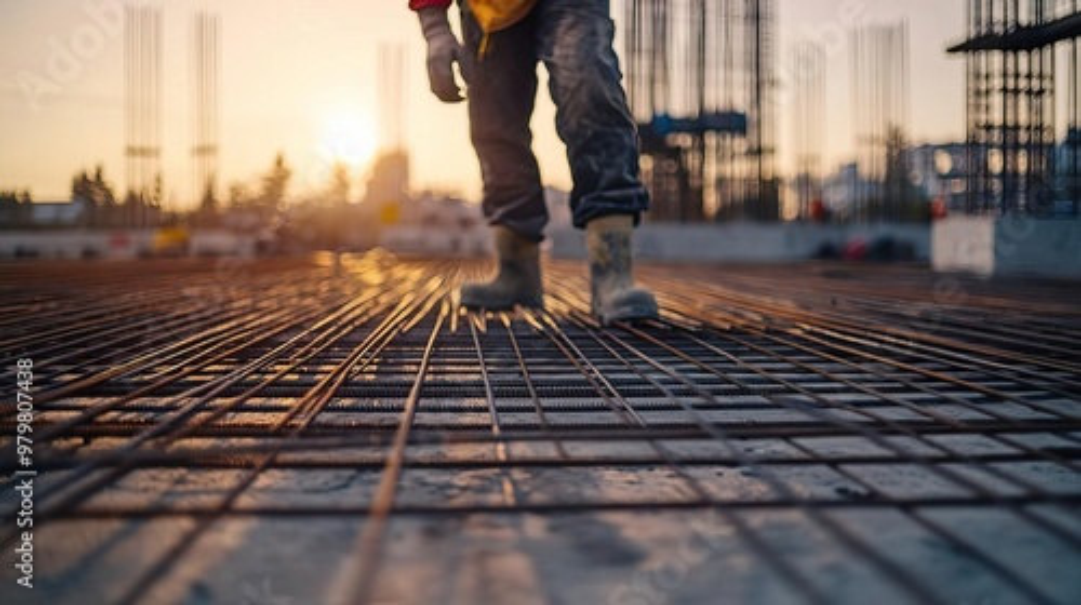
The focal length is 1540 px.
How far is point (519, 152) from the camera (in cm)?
417.8
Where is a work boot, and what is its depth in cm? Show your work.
Location: (615, 273)
Opposite edges: (602, 217), (625, 318)
Size in the image = √((625 - 602)² + (318 - 217)²) = 104 px
True size ≈ 25.0 cm
Depth = focal length × true size / size in the image = 1540 × 25.0 / 104 = 370.2 cm
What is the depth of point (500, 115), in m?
4.123
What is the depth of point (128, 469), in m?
2.256
